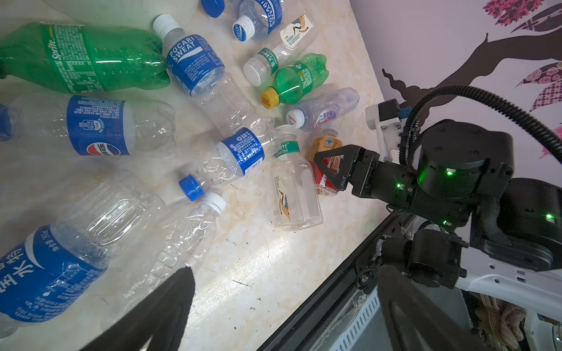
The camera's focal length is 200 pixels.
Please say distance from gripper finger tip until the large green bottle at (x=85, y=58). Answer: 26.7 centimetres
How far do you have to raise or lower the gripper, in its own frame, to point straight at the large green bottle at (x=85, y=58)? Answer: up 9.1 centimetres
